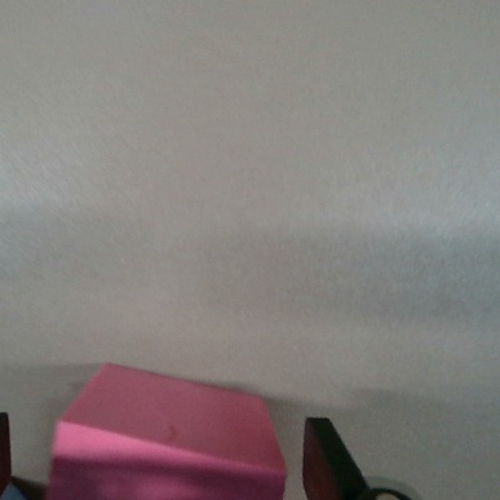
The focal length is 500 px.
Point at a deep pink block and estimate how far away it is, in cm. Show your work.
Position in the image: (168, 465)
Endpoints: (54, 457), (282, 495)
Size in the image = √((282 − 54)² + (495 − 457)²) = 231 px
Real size ≈ 5.8 cm
Depth = focal length × real size / size in the image = 500 × 5.8 / 231 = 12.6 cm
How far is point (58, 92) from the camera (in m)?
0.18
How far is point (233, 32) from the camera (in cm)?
18.0
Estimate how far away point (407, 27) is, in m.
0.18
